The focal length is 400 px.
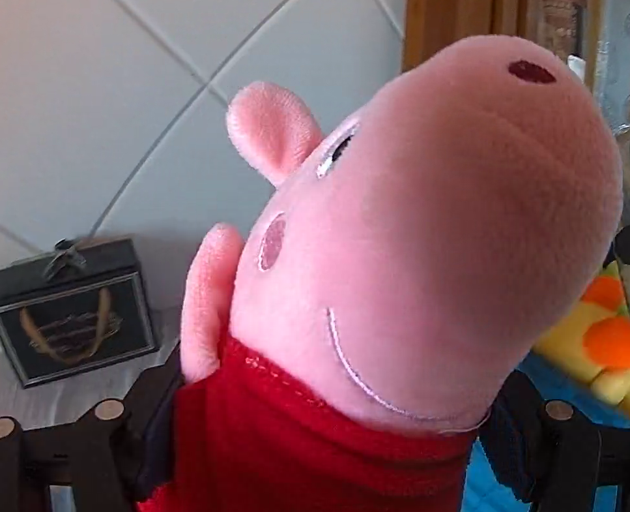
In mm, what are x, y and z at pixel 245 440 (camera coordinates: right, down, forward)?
(-15, 40, 79)

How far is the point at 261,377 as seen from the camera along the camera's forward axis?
8.3cm

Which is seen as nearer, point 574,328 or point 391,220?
point 391,220

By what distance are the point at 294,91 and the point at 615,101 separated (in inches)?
49.54

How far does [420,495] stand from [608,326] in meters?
0.232

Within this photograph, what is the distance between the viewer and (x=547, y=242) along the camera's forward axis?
59 millimetres

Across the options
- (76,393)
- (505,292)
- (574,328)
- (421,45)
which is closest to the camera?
(505,292)

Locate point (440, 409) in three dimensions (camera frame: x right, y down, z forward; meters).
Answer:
(0.024, 0.031, 0.073)

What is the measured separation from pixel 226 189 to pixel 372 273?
2.370 feet

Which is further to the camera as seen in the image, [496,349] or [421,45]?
[421,45]

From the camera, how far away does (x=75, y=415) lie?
0.507 m

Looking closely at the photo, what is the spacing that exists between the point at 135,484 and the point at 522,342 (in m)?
0.081

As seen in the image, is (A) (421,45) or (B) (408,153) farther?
(A) (421,45)

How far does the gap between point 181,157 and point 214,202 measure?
0.115m

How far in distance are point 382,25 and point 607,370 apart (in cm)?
83.6

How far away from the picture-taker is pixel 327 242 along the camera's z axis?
0.234ft

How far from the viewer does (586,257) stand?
2.42 inches

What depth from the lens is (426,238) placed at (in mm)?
62

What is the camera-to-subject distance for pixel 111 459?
2.59 inches

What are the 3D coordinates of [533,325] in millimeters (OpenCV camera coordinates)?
(40, 13, 66)

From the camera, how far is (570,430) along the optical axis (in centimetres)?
7.0

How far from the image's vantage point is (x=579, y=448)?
6.4cm

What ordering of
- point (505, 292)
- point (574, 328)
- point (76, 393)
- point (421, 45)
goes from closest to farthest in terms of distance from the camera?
point (505, 292) → point (574, 328) → point (76, 393) → point (421, 45)
